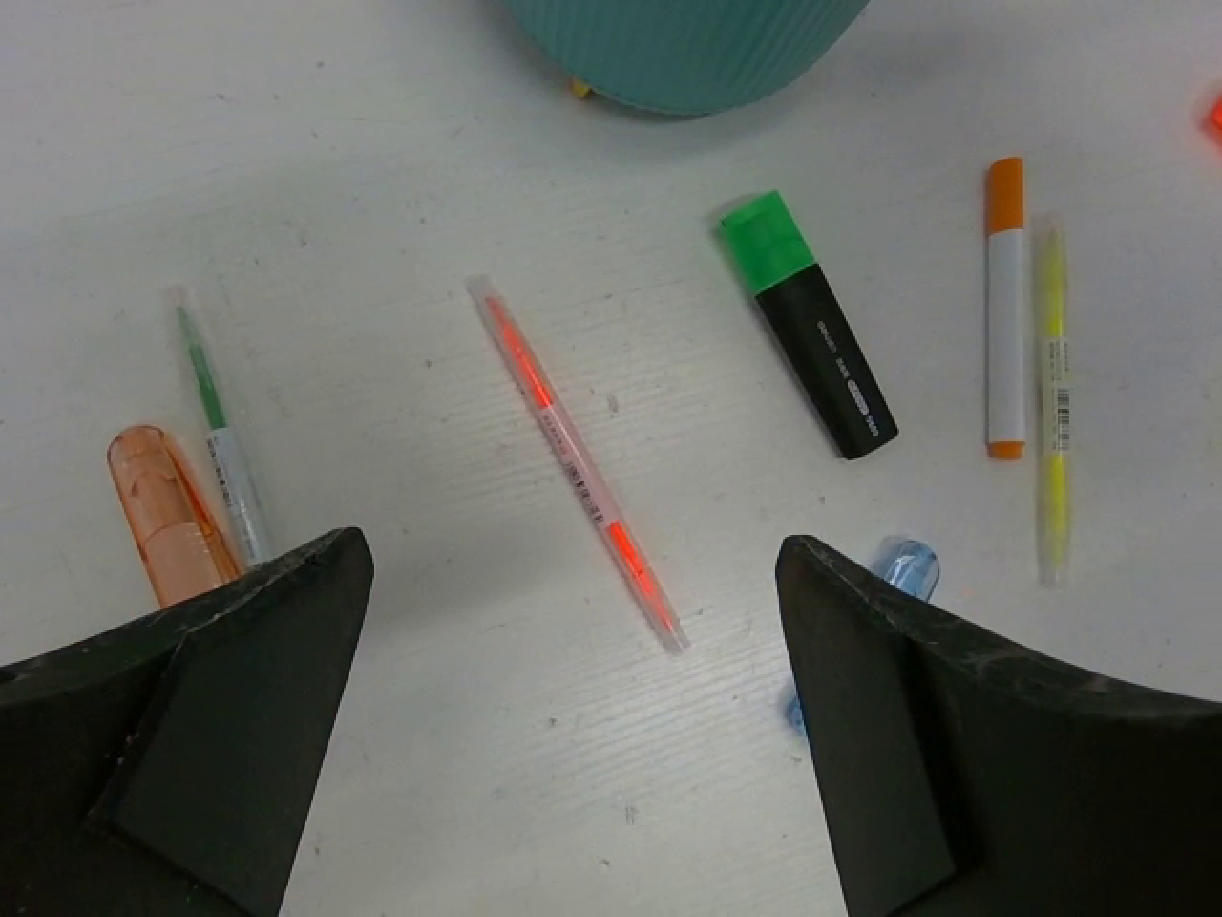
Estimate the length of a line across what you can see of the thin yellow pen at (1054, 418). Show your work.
True size ≈ 15.1 cm
Edge pixels: (1051, 218), (1057, 583)
Size in the image = √((1057 − 1051)² + (583 − 218)²) = 365 px
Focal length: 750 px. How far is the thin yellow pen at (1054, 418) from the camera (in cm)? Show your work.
Distance from the camera = focal length × true size / size in the image = 750 × 15.1 / 365 = 31.0 cm
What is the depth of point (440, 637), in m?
0.269
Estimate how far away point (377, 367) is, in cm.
27.2
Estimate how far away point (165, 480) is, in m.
0.250
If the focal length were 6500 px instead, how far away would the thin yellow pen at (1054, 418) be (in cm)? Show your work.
Distance from the camera = focal length × true size / size in the image = 6500 × 15.1 / 365 = 268.9 cm
